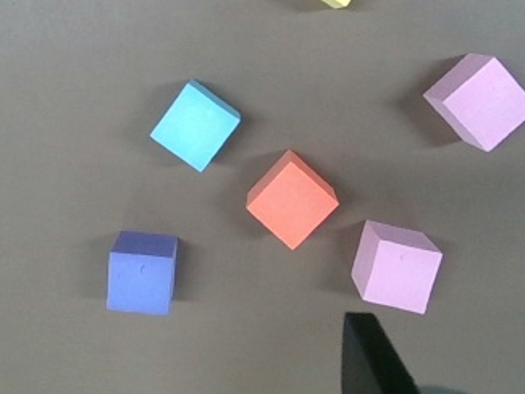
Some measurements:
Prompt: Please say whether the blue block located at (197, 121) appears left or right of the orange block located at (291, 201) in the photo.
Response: left

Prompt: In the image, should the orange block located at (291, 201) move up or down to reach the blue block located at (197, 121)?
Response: up

